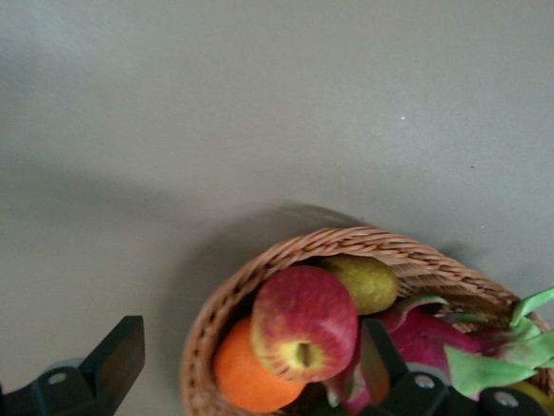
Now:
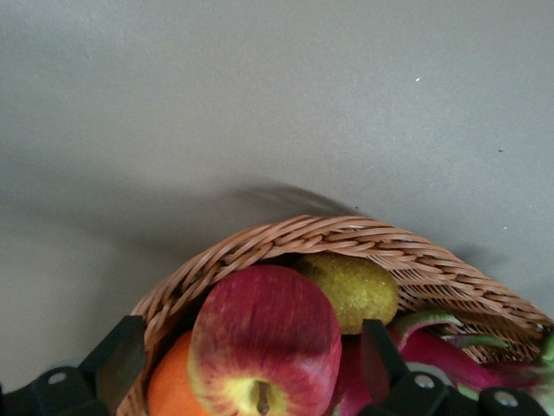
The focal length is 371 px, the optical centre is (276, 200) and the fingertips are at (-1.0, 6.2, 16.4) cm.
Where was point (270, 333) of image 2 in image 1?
[309, 309]
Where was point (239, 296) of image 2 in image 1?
[285, 287]
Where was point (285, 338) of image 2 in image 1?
[319, 312]
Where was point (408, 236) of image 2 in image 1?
[402, 238]
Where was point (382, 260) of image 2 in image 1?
[384, 257]
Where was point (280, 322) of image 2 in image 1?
[315, 302]
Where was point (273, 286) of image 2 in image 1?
[307, 279]
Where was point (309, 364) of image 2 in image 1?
[336, 328]
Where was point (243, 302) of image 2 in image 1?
[289, 291]
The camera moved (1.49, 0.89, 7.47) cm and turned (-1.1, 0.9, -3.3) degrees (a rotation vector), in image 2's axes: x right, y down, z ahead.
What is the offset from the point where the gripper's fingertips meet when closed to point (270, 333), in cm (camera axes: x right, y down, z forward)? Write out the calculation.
Same point in image 1: (309, 309)
Lens distortion: small
Corrected for the turn = (309, 309) rotated by (1.1, -0.9, 3.3) degrees = (297, 303)
Shift in y = 303 - 333 = -30 px
Pixels from centre = 303 - 200 = 103 px
Depth = (focal length * move down - pixels from centre * move ahead) / shift = (371 * 0.89 - 103 * 7.47) / (-30) = (330.19 - 769.41) / (-30) = -439.22 / (-30) = 14.6 cm
Right of the camera = (x - centre x) * depth / focal length = (270 - 276) * 14.6 / 371 = -0.2 cm
Down from the camera = (y - centre y) * depth / focal length = (333 - 200) * 14.6 / 371 = 5.2 cm
Offset = (right, down, depth) - fingertips = (-0.2, 5.2, 14.6) - (-1.0, 6.2, 16.4) = (0.8, -1.0, -1.8) cm
Between the fingers? maybe
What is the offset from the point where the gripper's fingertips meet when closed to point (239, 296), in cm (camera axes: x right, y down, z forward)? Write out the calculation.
Same point in image 1: (285, 287)
Lens distortion: small
Corrected for the turn = (285, 287) rotated by (1.1, -0.9, 3.3) degrees = (274, 280)
Shift in x = 274 - 239 = 35 px
Pixels from centre = 274 - 276 = -2 px
Depth = (focal length * move right - pixels from centre * move ahead) / shift = (371 * 1.49 - (-2) * 7.47) / 35 = (552.79 - (-14.94)) / 35 = 567.73 / 35 = 16.2 cm
Right of the camera = (x - centre x) * depth / focal length = (239 - 276) * 16.2 / 371 = -1.6 cm
Down from the camera = (y - centre y) * depth / focal length = (296 - 200) * 16.2 / 371 = 4.2 cm
Offset = (right, down, depth) - fingertips = (-1.6, 4.2, 16.2) - (-1.0, 6.2, 16.4) = (-0.6, -2.0, -0.2) cm
Between the fingers? no
